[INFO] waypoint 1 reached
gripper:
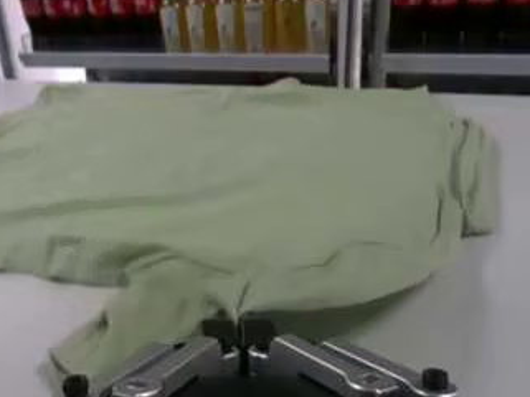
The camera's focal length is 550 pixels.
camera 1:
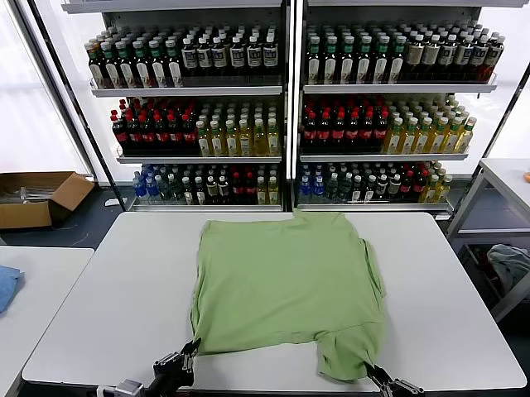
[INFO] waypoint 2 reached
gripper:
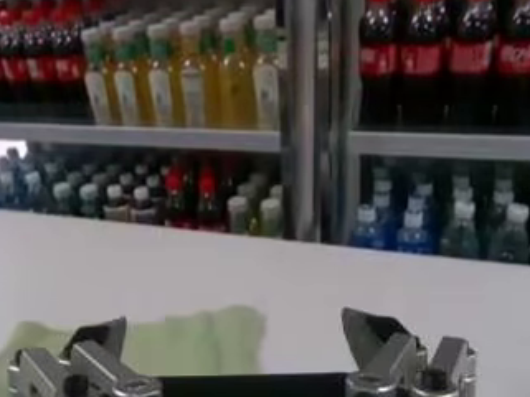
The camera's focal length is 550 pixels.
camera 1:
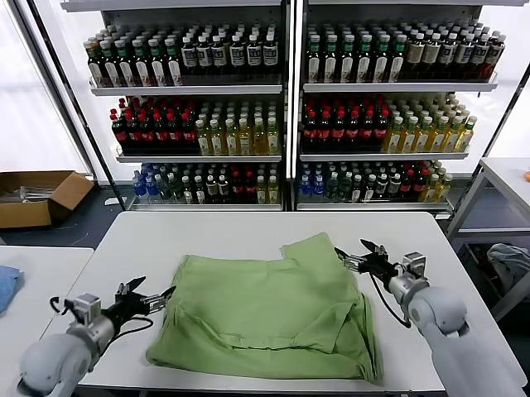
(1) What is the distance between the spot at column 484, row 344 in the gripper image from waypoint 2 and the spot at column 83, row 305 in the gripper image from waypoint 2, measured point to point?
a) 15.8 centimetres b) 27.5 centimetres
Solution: b
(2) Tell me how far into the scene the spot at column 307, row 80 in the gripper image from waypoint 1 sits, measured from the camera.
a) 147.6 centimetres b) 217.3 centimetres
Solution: a
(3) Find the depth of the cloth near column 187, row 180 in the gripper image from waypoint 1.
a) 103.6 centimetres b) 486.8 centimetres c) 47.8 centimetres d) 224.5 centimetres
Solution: c
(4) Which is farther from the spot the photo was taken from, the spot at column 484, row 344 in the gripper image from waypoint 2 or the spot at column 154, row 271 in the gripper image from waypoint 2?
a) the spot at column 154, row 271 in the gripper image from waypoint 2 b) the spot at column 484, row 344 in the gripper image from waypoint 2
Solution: a
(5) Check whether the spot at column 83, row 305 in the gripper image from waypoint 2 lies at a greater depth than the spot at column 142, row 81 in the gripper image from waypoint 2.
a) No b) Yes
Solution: a
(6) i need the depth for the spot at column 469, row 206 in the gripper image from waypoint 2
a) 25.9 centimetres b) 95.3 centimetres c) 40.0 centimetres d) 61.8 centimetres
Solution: b
